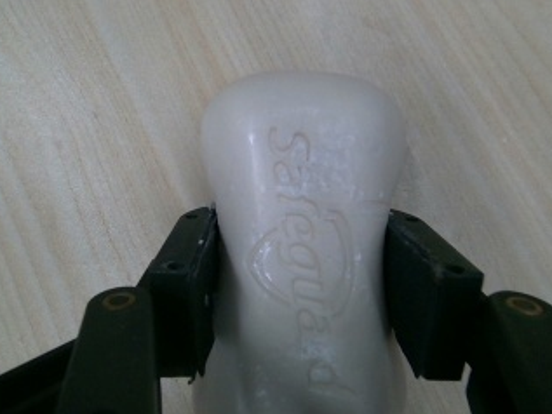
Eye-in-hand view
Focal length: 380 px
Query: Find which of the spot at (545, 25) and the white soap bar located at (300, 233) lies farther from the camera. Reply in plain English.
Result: Of the two, the spot at (545, 25) and the white soap bar located at (300, 233), the farther is the spot at (545, 25).
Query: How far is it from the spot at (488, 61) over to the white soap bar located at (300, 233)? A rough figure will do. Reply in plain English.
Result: In the real scene, the spot at (488, 61) and the white soap bar located at (300, 233) are separated by 97 mm, point to point.
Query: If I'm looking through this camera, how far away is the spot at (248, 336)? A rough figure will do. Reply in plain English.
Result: The range from the camera to the spot at (248, 336) is 72 mm.
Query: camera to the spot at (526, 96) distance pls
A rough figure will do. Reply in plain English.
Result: The spot at (526, 96) sits 124 mm from the camera.
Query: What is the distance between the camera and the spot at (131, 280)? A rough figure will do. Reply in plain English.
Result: The distance from the camera to the spot at (131, 280) is 110 mm.
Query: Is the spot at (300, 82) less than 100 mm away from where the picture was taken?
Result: yes
